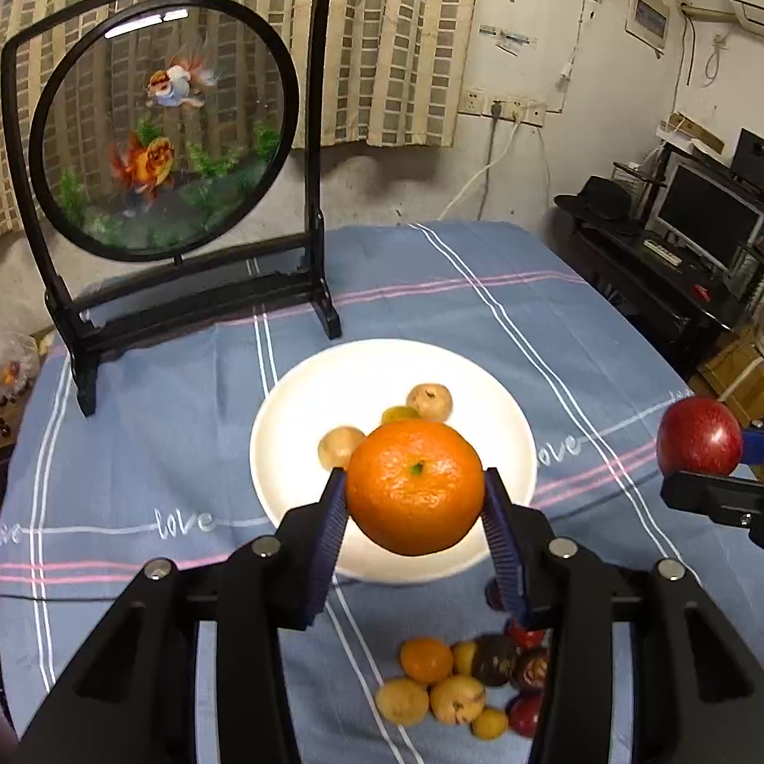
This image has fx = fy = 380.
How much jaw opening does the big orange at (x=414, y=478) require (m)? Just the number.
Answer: 0.040
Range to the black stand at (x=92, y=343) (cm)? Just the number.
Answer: 34.7
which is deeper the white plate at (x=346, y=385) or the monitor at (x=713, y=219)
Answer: monitor
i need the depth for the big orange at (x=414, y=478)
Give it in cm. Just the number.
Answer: 9.8
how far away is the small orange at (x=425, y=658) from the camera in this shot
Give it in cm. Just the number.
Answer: 20.6
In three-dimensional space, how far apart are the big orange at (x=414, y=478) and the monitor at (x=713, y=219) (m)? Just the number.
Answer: 1.533
